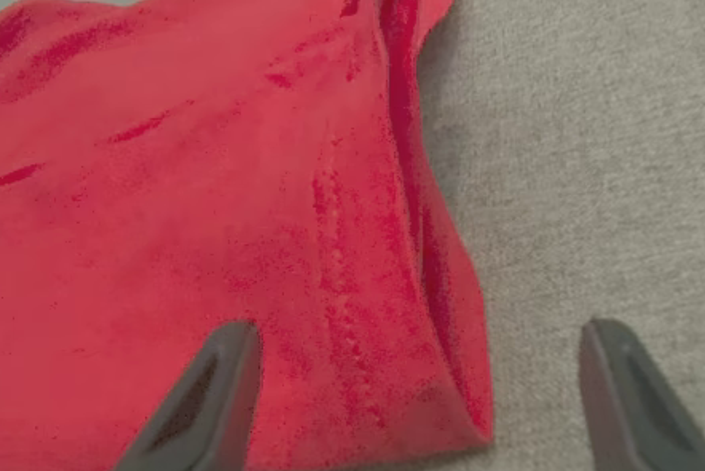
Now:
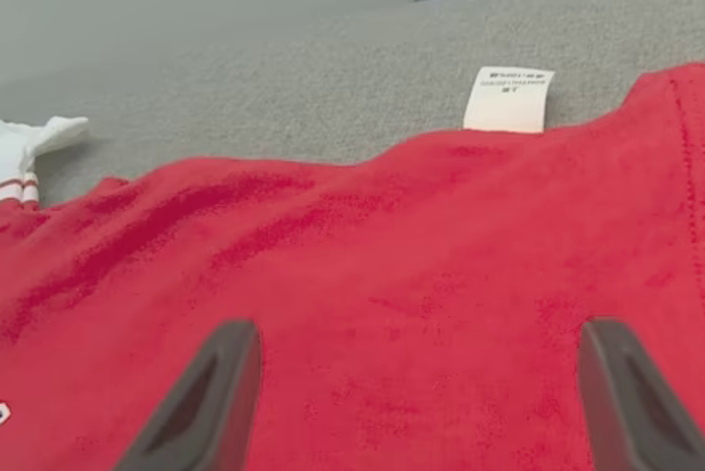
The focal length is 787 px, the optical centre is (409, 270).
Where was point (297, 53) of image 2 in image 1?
hidden
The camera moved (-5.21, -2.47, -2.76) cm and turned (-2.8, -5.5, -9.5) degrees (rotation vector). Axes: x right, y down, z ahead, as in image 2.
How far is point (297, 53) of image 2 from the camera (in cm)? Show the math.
Match in image 1: hidden, so can't triangulate
Depth by eye ~ 35.4 cm
